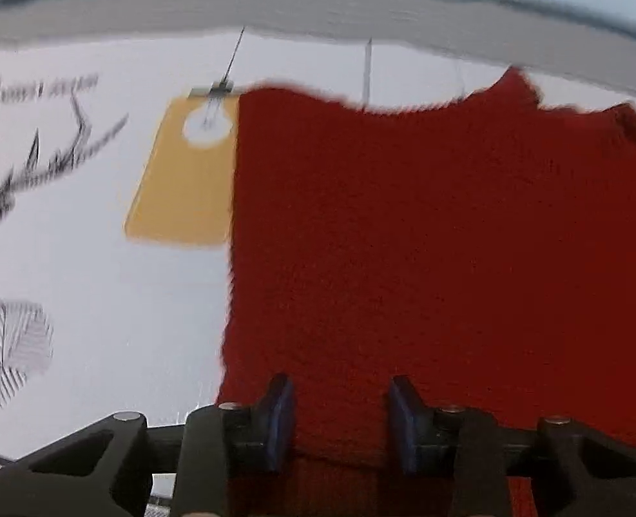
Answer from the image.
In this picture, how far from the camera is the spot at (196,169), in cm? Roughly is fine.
27 centimeters.

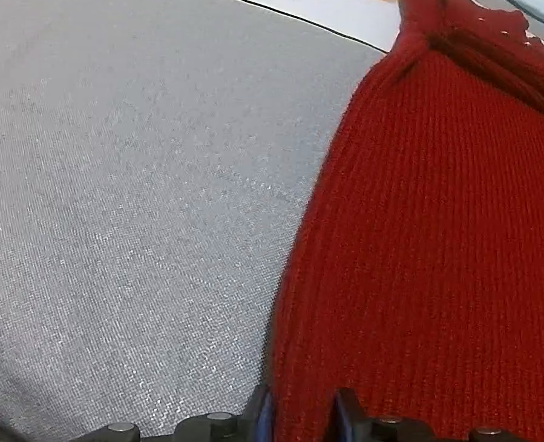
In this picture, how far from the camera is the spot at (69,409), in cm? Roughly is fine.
15 centimeters.

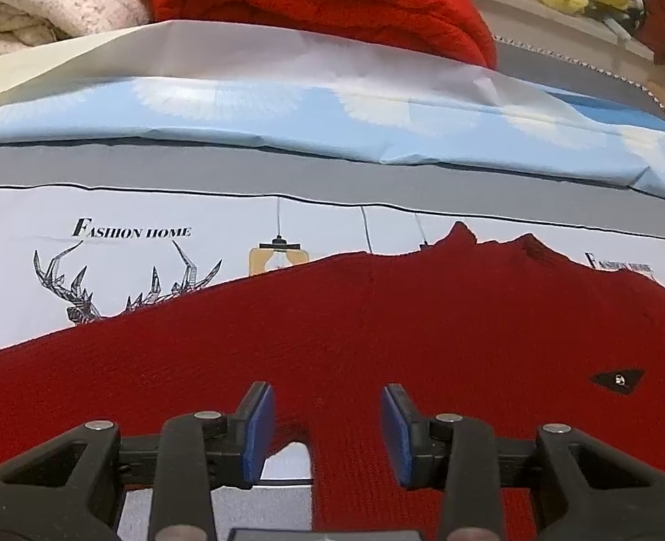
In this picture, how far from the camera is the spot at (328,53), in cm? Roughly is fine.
72 centimeters.

